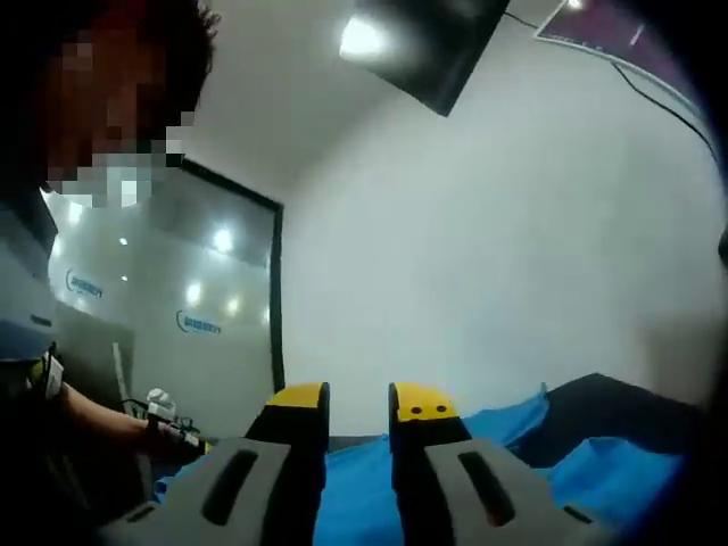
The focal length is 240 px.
Q: distance camera the point at x=337, y=373
A: Around 88.3 cm.
Q: distance camera the point at x=391, y=213
A: Around 95.4 cm.
Q: distance camera the point at x=189, y=308
A: Around 90.5 cm.
Q: distance camera the point at x=323, y=114
A: Around 123.9 cm.
Q: distance camera the point at x=528, y=286
A: Around 56.0 cm.
